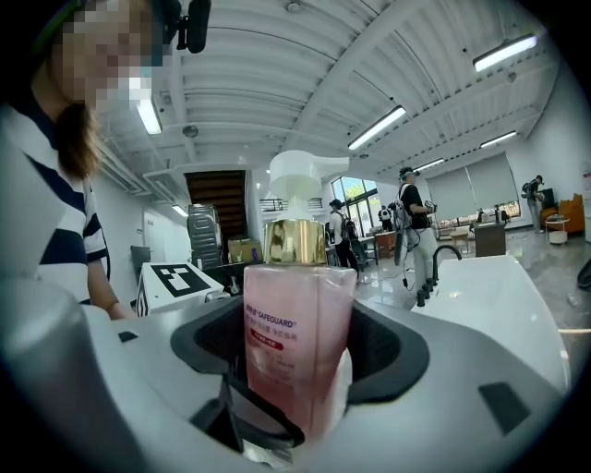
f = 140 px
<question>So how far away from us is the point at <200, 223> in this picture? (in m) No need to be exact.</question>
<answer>2.2</answer>
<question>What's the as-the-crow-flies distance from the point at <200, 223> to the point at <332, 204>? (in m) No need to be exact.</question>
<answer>2.4</answer>
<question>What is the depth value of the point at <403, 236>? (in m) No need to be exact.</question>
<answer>1.4</answer>
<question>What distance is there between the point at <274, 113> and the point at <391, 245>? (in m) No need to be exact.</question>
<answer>4.3</answer>
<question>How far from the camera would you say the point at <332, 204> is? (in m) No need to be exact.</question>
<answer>2.6</answer>
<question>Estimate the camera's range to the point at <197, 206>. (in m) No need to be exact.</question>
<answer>2.2</answer>
